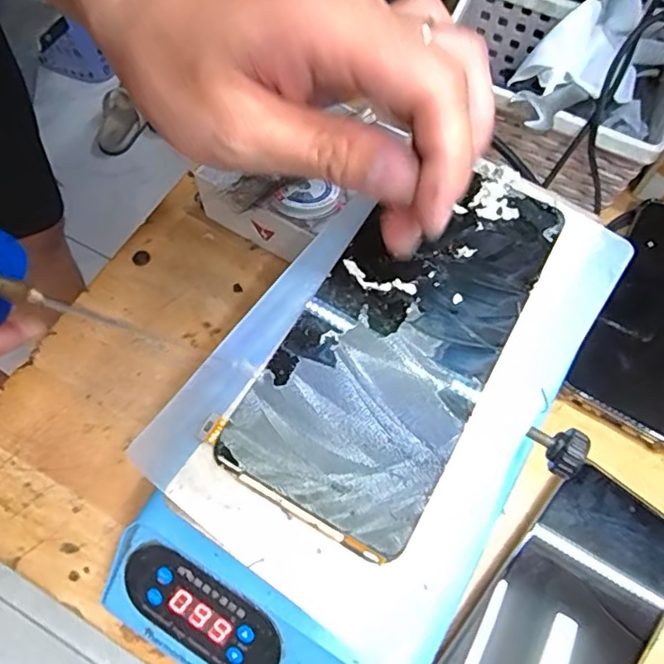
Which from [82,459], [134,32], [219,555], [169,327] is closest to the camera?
[134,32]

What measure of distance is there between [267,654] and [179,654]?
0.043 m

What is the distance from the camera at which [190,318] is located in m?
0.364

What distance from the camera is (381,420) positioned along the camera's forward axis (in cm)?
19.9

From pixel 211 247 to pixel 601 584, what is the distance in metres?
0.301

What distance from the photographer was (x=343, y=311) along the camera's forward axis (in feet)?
0.717

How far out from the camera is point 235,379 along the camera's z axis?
20.7 centimetres

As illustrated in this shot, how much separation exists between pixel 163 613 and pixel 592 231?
0.797 feet

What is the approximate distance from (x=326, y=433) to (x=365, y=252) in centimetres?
7.4

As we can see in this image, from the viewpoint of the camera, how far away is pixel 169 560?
0.241 m

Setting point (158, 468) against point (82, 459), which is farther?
point (82, 459)

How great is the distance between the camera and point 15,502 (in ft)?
1.034

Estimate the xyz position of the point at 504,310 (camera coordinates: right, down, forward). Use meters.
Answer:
(0.066, -0.008, 0.219)

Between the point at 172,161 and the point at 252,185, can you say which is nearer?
the point at 252,185

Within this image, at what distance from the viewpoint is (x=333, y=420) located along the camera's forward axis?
199 mm

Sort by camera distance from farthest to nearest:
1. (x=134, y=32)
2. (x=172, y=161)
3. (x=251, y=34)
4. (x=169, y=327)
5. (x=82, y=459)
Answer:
(x=172, y=161), (x=169, y=327), (x=82, y=459), (x=134, y=32), (x=251, y=34)

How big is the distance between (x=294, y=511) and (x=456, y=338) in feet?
0.281

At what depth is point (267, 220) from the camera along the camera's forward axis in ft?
1.164

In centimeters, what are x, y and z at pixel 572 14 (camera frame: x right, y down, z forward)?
(14.9, -19.7, 35.7)

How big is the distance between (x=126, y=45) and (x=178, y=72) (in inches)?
1.11

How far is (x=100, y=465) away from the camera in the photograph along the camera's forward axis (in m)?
0.325

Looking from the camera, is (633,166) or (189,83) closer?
(189,83)

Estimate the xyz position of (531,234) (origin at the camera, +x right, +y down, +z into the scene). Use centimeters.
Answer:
(8.2, -4.0, 23.5)
